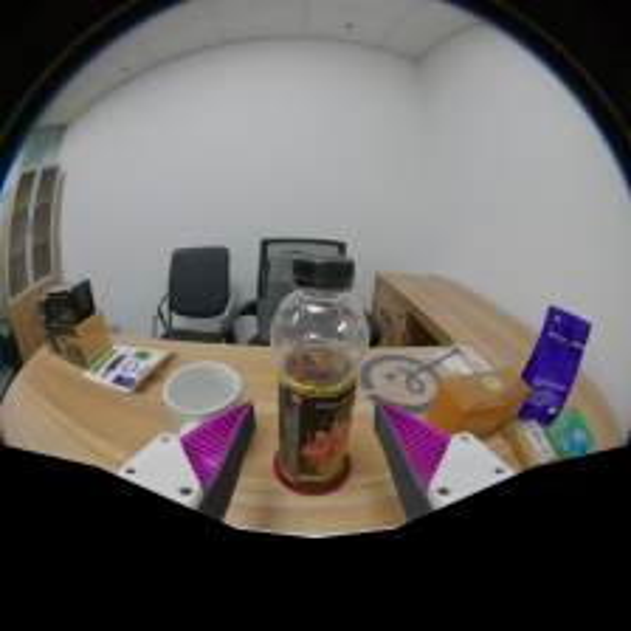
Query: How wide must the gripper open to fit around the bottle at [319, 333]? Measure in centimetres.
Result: Approx. 5.1 centimetres
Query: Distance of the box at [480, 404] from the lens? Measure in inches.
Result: Approx. 9.1 inches
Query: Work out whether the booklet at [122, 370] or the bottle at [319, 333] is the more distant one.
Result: The booklet
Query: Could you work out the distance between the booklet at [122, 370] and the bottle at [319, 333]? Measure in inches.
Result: Approx. 17.2 inches
